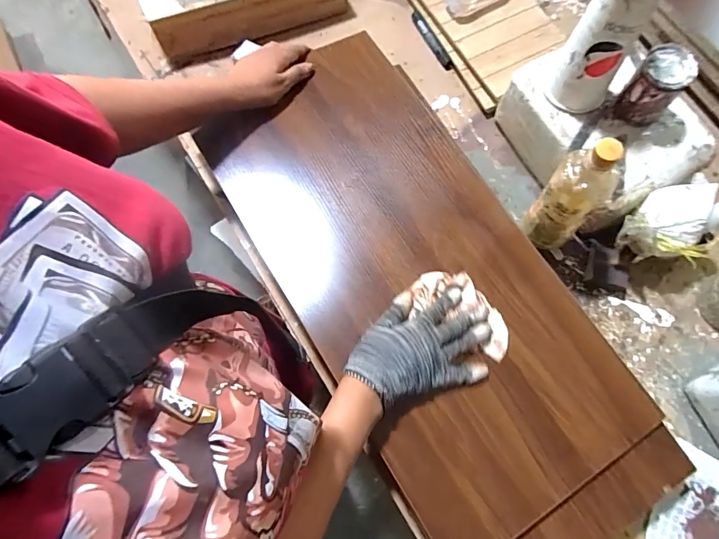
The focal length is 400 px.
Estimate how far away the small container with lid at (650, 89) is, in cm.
52.8
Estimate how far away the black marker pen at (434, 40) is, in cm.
71.7
